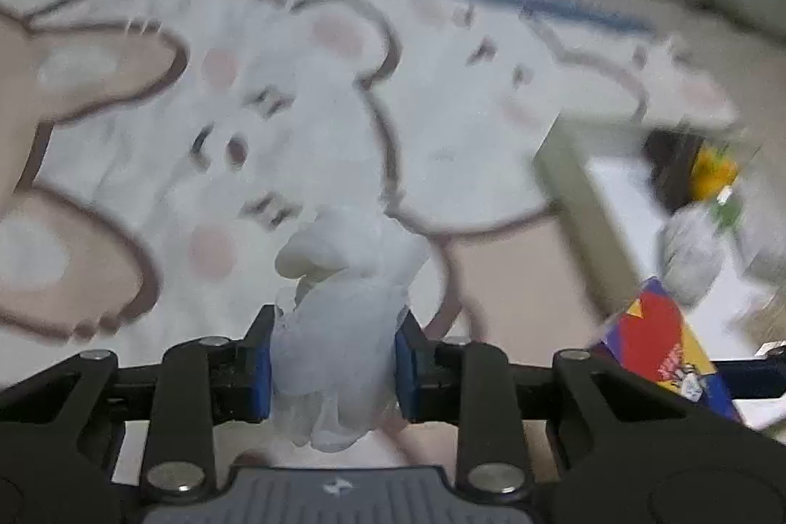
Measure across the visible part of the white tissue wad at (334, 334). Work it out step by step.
True size ≈ 6.3 cm
Endpoints: (309, 443), (363, 210)
Size in the image = √((363 − 309)² + (443 − 210)²) = 239 px
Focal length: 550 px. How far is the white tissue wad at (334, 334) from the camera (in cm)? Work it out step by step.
Depth = focal length × true size ÷ size in the image = 550 × 6.3 ÷ 239 = 14.5 cm
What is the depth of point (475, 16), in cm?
51.2
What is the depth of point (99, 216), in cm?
30.5
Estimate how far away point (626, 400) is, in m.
0.079
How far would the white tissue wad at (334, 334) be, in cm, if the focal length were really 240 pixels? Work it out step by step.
Depth = focal length × true size ÷ size in the image = 240 × 6.3 ÷ 239 = 6.3 cm
